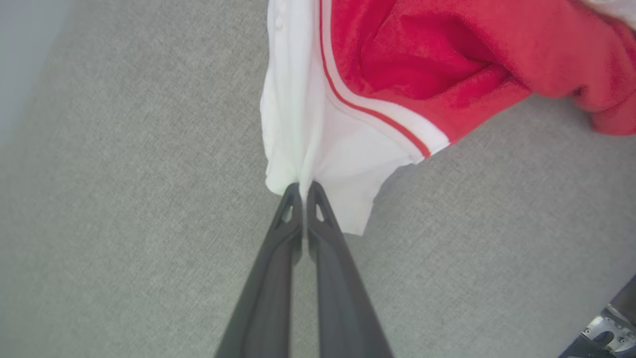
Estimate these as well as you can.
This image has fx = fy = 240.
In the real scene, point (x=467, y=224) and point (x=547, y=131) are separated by 7.6 cm, point to point.
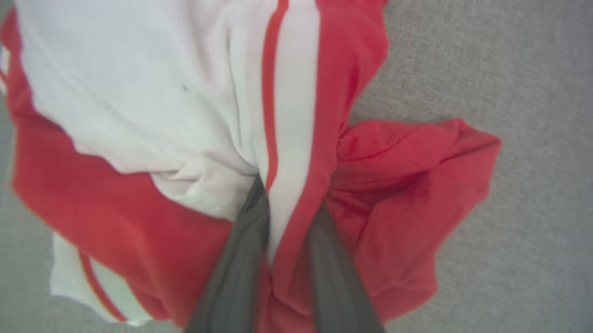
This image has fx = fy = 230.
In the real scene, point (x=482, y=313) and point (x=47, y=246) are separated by 23.4 cm, point to point.
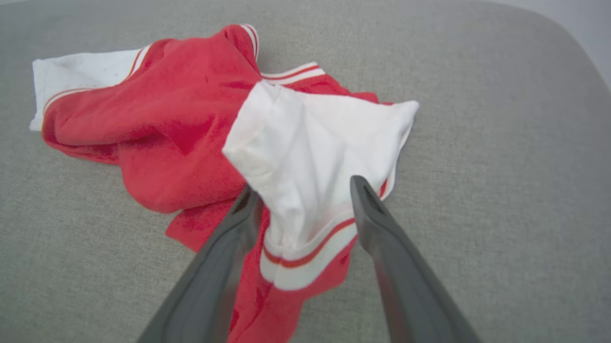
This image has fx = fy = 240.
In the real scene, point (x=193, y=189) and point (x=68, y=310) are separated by 13.0 cm, point to point.
